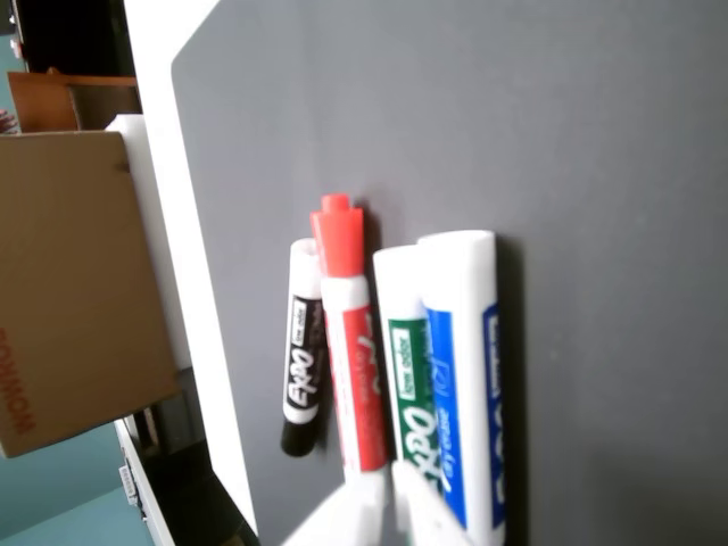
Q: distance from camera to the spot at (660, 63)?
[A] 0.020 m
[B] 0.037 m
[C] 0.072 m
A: [C] 0.072 m
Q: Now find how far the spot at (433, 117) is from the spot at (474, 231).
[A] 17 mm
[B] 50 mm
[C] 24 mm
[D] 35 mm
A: [D] 35 mm
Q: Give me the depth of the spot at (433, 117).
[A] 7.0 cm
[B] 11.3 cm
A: [B] 11.3 cm
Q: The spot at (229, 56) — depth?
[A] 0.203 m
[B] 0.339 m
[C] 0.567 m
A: [A] 0.203 m
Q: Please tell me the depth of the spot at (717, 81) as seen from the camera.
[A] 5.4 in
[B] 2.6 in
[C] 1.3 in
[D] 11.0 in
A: [B] 2.6 in
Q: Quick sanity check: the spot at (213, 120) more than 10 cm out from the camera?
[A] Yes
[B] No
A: [A] Yes
